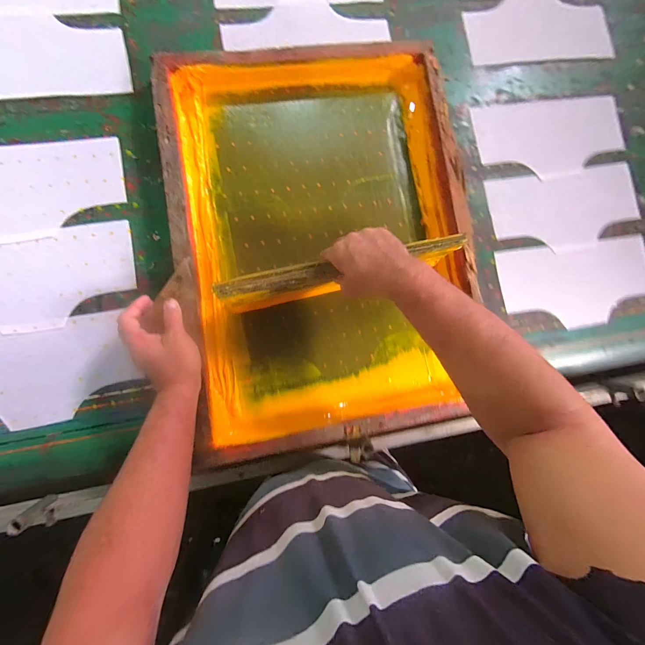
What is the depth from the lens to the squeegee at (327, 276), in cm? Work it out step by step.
Edges: (219, 299), (466, 243)
True size across the line of sight ≈ 41.5 cm
Size in pixels = √((466 - 219)² + (299 - 243)²) = 253 px
Focal length ≈ 280 px
Distance from the camera = focal length · true size / size in pixels = 280 · 41.5 / 253 = 45.9 cm
